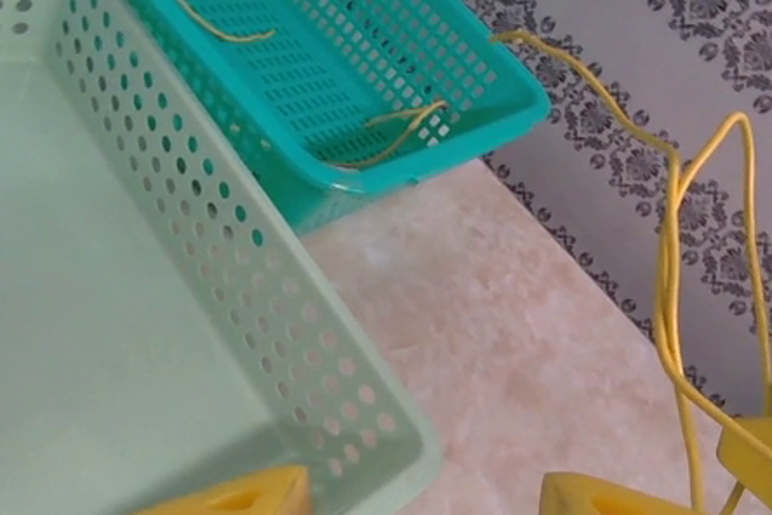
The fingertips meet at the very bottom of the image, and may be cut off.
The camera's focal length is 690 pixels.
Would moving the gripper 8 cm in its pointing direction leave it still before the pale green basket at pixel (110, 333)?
yes

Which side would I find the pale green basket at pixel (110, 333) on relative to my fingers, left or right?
Left, that's it.

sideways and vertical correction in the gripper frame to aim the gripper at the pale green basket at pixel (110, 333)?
Shift 14.8 cm to the left and 10.2 cm down.

